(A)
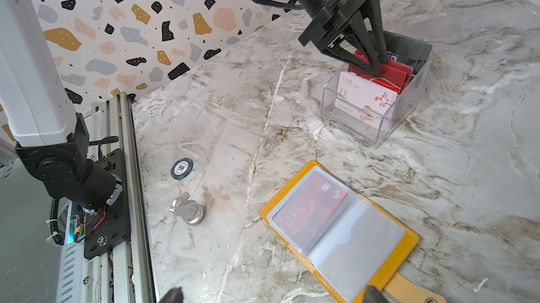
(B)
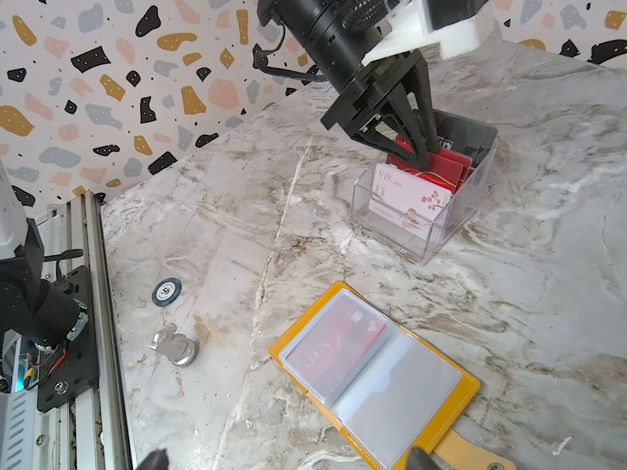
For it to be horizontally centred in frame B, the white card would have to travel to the left.
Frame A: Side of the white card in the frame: right.
